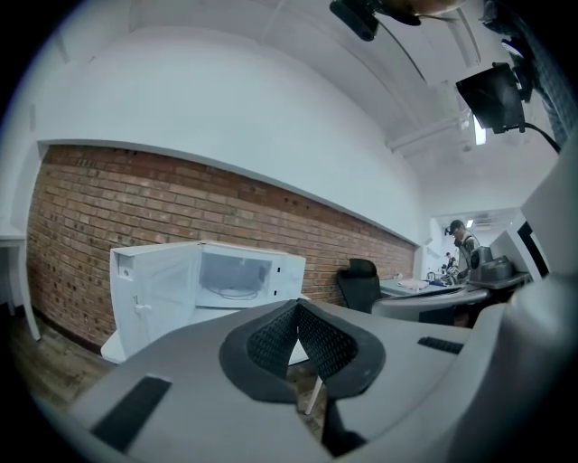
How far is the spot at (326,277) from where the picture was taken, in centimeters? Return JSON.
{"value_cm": 112.3}
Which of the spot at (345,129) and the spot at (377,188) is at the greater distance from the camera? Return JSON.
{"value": "spot at (377,188)"}
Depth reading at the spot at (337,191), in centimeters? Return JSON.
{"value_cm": 104.7}
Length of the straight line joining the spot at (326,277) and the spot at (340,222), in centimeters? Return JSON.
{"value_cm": 51.5}
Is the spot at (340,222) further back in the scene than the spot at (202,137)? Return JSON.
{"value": true}
